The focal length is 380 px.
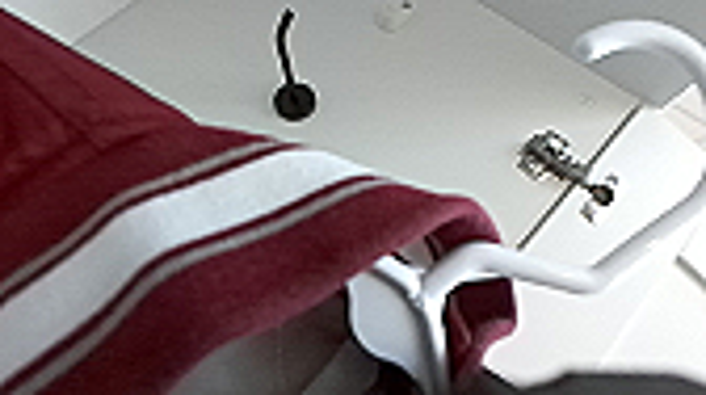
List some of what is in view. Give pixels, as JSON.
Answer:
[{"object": "hanger", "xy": [590, 275]}, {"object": "garment", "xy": [212, 241]}]

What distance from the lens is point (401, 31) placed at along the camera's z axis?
0.43m

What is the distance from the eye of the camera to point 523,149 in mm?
373
